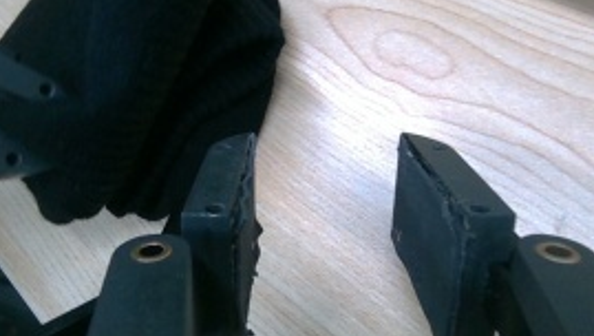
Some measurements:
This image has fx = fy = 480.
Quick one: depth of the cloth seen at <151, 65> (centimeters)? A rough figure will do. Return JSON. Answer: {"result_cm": 12}
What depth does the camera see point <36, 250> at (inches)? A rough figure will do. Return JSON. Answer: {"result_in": 6}
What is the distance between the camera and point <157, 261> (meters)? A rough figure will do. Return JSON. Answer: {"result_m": 0.07}
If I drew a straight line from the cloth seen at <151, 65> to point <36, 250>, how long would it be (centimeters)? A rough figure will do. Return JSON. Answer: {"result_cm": 8}
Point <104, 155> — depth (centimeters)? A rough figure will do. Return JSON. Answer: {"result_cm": 12}
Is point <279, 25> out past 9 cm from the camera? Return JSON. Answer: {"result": true}
